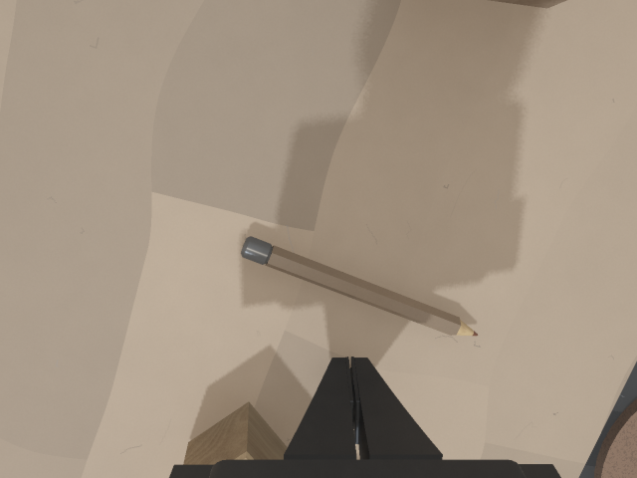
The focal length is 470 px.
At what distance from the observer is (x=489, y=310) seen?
175mm

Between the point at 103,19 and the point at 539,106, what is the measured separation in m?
0.140

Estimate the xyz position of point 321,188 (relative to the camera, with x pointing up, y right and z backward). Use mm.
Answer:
(17, 1, -157)

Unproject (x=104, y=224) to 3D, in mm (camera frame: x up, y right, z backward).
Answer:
(5, -69, -151)

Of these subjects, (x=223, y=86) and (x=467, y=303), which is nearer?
(x=223, y=86)

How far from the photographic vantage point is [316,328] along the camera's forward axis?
0.168 metres

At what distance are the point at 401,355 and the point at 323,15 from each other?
0.119m

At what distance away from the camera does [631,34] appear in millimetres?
157

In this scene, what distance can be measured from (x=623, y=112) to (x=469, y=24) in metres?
0.064

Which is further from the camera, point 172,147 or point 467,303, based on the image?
point 467,303

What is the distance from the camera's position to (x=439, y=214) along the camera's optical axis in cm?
16.4

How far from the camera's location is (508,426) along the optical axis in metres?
0.188

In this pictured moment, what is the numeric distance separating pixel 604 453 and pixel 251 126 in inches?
7.64

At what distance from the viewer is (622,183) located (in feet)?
0.555

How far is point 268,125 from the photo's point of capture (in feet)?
0.491

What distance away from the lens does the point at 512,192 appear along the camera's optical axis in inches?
6.49

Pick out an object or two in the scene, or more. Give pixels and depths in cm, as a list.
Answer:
- pencil [352,287]: 15.9 cm

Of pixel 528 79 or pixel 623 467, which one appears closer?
pixel 528 79
